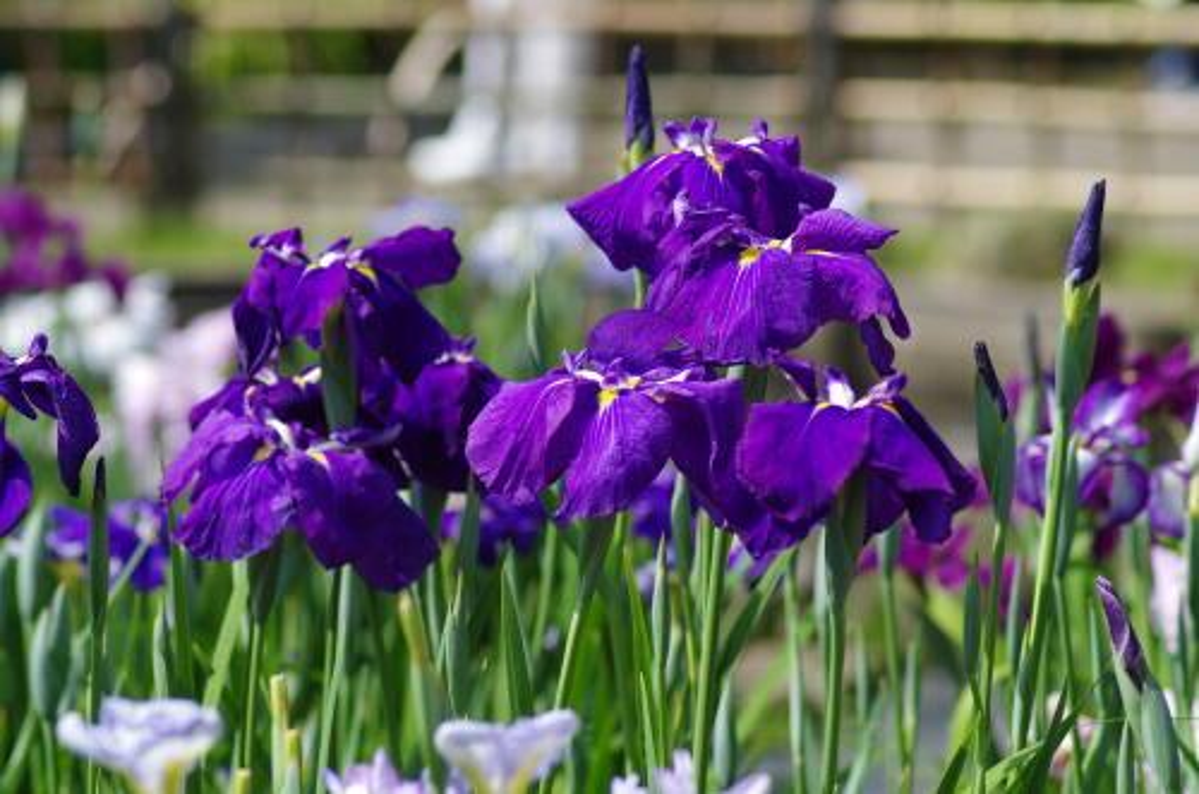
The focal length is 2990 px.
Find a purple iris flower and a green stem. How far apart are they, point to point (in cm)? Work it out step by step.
Purple iris flower: at (603, 420), depth ≈ 155.2 cm
Green stem: at (1044, 576), depth ≈ 163.2 cm
Difference in the image plane ≈ 25.6 cm
Depth difference = 163.2 - 155.2 = 8.0 cm
Distance = √(difference in the image plane² + depth difference²) = √(25.6² + 8.0²) = 26.8 cm
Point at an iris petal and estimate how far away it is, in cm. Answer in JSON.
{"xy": [617, 456], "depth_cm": 153.1}
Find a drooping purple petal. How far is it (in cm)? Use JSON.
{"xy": [742, 305], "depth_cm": 157.3}
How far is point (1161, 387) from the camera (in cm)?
220.2
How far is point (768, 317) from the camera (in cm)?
156.5
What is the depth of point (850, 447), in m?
1.520
